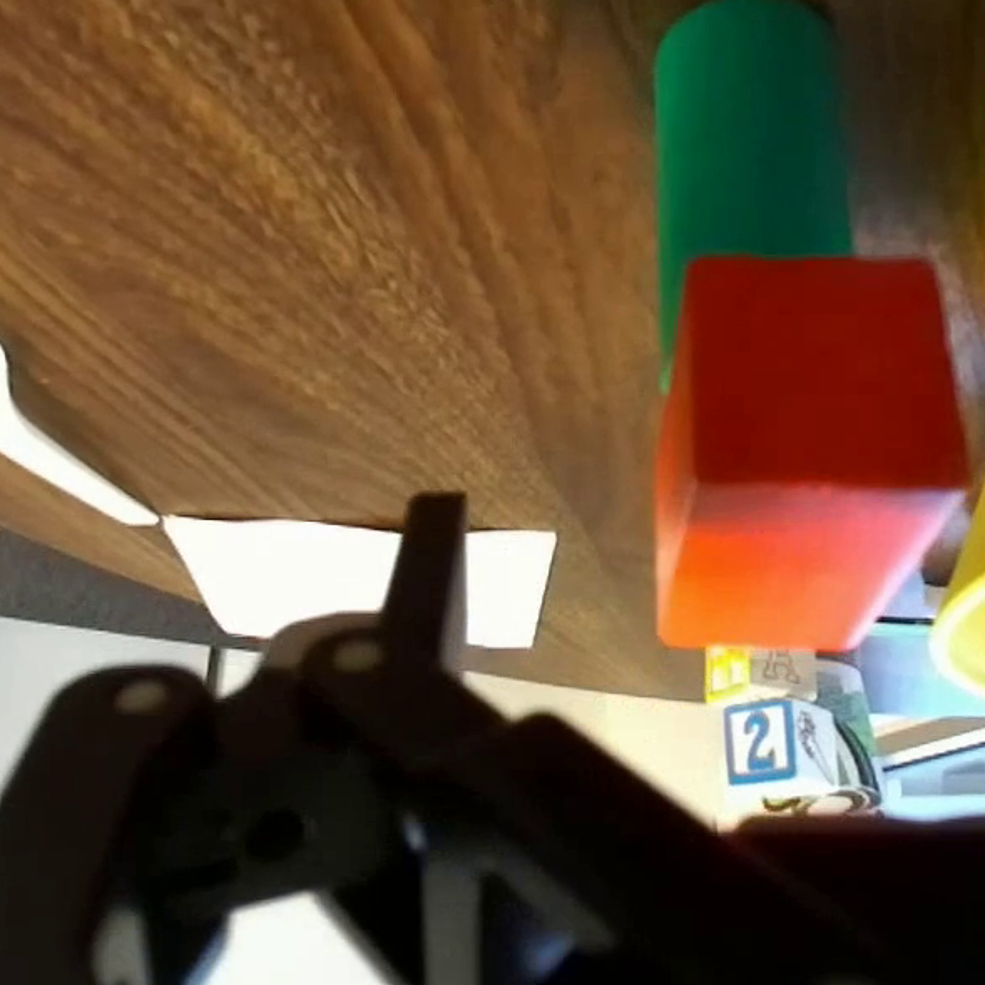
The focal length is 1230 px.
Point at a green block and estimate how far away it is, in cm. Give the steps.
Pixel: (753, 139)
Edges: (656, 194), (849, 189)
Span in the image = sqrt((849 - 656)^2 + (194 - 189)^2) = 193 px
True span ≈ 2.8 cm
Depth = focal length * true span / span in the image = 1230 * 2.8 / 193 = 17.8 cm
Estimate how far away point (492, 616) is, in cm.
48.4
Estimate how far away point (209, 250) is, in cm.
25.4
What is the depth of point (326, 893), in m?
0.116
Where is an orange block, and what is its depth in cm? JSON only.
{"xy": [811, 392], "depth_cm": 14.4}
